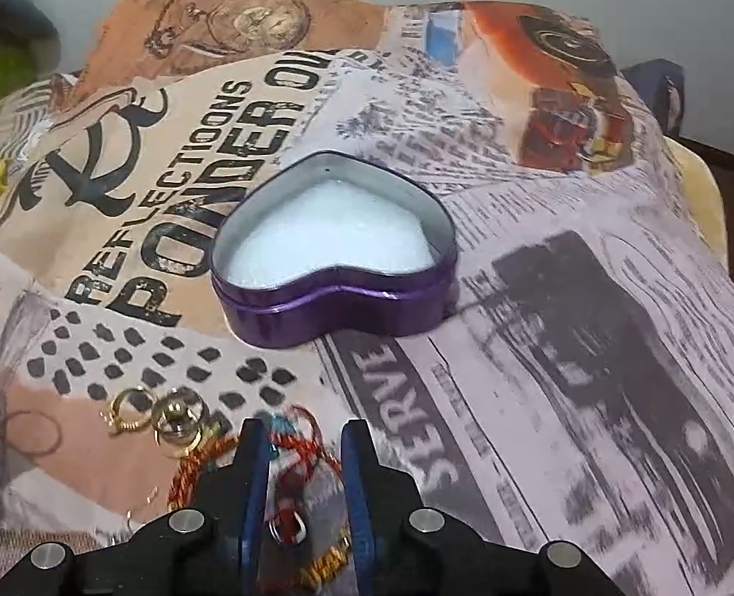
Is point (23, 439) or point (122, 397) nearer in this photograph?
point (23, 439)

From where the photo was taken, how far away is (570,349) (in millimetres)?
170

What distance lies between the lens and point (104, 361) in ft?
0.559

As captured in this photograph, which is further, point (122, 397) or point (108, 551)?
point (122, 397)

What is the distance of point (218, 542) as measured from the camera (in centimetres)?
7.0

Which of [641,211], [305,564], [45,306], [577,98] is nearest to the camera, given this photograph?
[305,564]

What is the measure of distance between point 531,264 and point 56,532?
0.743 feet

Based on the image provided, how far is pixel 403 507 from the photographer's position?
0.083 m

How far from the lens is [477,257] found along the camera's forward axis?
0.210 metres

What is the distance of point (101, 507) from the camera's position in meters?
0.127

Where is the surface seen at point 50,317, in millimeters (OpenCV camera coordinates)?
(-152, 8, 179)

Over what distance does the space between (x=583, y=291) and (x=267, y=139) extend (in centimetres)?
20.5

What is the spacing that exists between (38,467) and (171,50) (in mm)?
499

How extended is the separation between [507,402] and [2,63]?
1806 mm

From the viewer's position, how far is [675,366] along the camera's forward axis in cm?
16.2

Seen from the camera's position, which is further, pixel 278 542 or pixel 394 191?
pixel 394 191

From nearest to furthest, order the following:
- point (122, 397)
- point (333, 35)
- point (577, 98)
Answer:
point (122, 397) < point (577, 98) < point (333, 35)

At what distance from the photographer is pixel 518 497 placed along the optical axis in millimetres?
130

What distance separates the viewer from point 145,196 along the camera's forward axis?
24.7 cm

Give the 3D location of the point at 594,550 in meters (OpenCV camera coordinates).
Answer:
(0.076, 0.077, 0.113)

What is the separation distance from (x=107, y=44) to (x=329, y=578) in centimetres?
66.8

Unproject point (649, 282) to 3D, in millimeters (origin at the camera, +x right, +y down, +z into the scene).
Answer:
(145, -10, 197)

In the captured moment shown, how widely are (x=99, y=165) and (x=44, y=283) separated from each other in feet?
0.341
